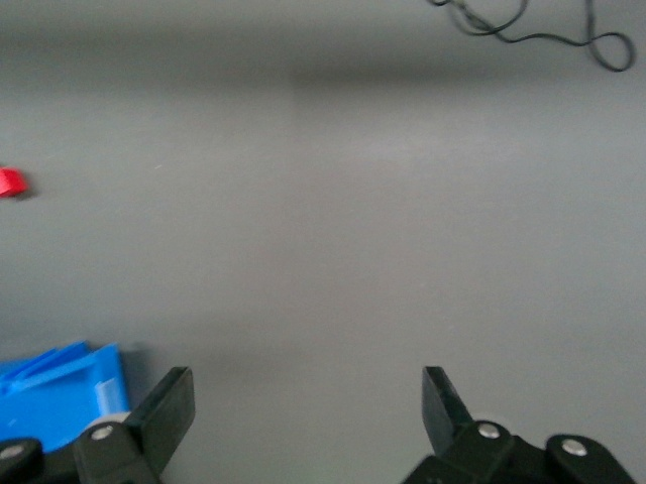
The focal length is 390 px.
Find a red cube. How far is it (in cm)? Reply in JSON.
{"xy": [9, 184], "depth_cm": 59.1}
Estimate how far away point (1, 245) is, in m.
0.621
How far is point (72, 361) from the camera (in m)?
0.601
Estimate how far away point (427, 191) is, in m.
0.614
